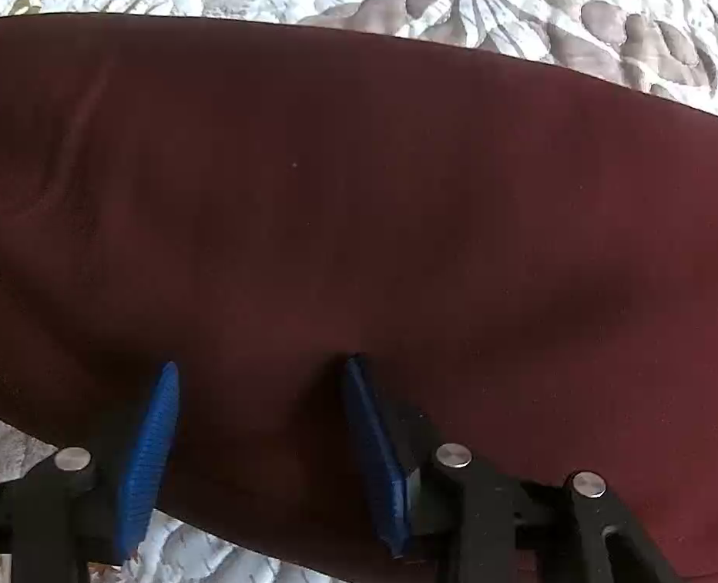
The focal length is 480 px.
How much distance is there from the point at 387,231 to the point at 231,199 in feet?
0.15

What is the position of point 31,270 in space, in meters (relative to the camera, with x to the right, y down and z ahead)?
(-0.108, -0.005, 0.131)

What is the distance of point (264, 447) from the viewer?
0.12 m

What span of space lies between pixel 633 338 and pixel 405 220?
0.07 metres

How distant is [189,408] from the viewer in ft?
0.40

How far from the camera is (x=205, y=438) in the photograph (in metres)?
0.12

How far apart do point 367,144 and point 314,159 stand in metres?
0.02

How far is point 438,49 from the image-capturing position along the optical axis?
0.14 m

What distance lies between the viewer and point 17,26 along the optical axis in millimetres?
160

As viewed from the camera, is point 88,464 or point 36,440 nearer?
point 88,464

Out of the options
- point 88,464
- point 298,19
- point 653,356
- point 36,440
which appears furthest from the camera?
point 298,19

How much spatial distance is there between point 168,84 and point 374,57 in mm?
72

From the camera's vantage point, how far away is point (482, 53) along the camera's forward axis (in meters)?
0.14

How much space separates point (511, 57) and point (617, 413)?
11.1cm

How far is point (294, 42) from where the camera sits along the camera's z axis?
14.2 cm

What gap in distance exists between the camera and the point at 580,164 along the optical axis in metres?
0.12

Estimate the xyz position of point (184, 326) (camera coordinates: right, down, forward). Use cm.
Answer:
(-4.8, 1.0, 12.5)

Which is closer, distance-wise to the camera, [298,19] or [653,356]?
[653,356]

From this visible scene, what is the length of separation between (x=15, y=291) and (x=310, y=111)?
117 mm

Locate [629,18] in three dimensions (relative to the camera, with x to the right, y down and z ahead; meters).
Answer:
(0.108, -0.095, 0.135)

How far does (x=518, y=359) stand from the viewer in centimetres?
11.7

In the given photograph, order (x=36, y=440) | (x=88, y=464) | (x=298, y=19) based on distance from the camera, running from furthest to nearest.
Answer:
(x=298, y=19)
(x=36, y=440)
(x=88, y=464)

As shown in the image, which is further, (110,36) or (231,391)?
(110,36)
